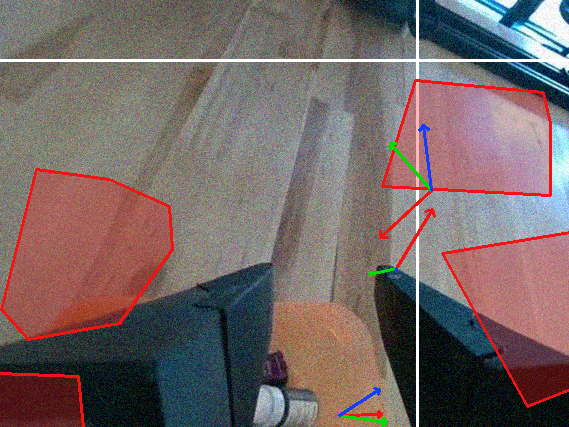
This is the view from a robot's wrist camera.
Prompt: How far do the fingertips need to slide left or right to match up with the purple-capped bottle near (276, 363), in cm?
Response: left: 1.9 centimeters

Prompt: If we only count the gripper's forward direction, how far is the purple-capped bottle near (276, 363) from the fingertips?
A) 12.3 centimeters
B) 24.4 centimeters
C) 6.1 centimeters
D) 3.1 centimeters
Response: C) 6.1 centimeters

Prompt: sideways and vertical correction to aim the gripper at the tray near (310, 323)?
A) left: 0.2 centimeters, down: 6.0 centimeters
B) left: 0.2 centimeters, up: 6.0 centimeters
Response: A) left: 0.2 centimeters, down: 6.0 centimeters

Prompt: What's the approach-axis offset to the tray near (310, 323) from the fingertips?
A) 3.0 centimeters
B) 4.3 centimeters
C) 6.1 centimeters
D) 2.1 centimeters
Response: C) 6.1 centimeters

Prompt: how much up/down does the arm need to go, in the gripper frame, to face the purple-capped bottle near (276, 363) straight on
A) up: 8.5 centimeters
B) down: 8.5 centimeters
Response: B) down: 8.5 centimeters

